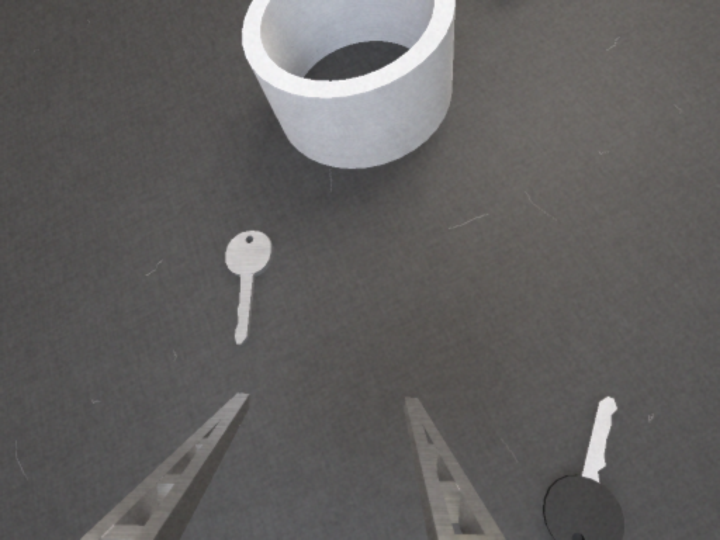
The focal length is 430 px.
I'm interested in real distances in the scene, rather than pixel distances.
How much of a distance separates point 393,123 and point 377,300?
7.7cm

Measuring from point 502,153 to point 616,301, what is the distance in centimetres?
8.1

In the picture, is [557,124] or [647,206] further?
[557,124]

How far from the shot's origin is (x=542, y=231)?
0.600 ft

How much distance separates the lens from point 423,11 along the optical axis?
7.92 inches

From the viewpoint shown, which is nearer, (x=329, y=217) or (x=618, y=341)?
(x=618, y=341)

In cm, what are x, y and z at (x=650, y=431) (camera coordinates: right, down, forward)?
(10.2, 5.6, 15.0)

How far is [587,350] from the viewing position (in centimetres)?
16.3

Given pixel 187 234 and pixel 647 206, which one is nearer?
pixel 647 206

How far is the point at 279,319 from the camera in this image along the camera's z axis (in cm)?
18.9

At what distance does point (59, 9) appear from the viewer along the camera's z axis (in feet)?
0.994

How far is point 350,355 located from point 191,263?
91 millimetres

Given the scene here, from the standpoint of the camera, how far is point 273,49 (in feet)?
0.670

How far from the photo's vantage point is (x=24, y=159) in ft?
0.832

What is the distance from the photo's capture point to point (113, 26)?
11.24 inches

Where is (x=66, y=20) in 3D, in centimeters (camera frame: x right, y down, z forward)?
(-20.3, -17.3, 29.7)

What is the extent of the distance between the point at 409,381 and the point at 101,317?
0.490 feet

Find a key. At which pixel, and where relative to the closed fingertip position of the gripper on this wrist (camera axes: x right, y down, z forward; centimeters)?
[248,269], offset (-4.1, -4.2, 6.2)
